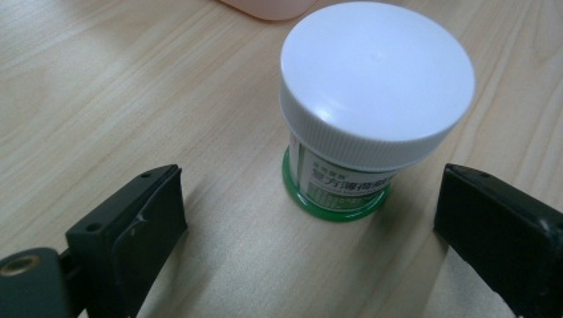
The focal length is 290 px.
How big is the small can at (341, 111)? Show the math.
Actual size ≈ 6.4 cm
Edge pixels: (283, 172), (429, 20)
Apparent size = √((429 - 283)² + (172 - 20)²) = 211 px
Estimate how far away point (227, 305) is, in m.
0.088
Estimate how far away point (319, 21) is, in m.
0.066
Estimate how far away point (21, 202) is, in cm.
10.2
